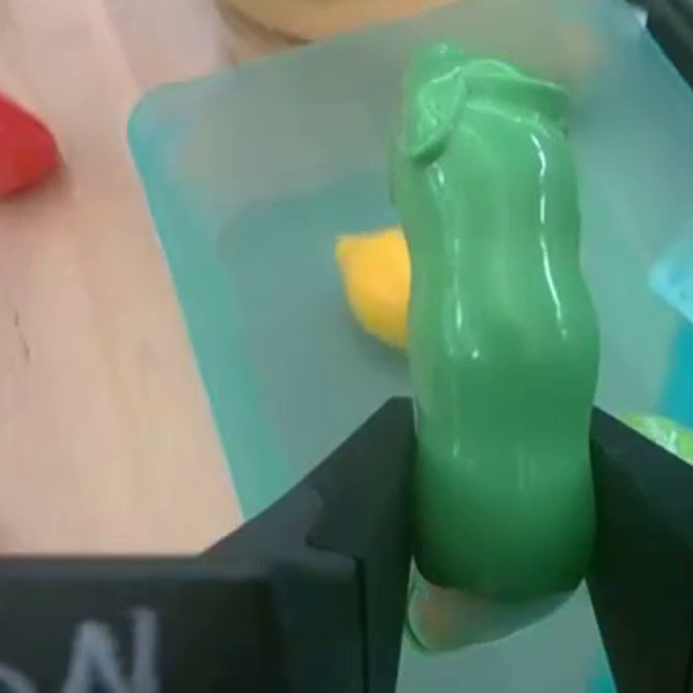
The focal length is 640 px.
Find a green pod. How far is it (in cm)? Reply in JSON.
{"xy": [492, 410], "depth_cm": 8.4}
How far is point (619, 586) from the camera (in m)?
0.080
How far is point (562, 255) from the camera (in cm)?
8.9
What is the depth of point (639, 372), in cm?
25.2
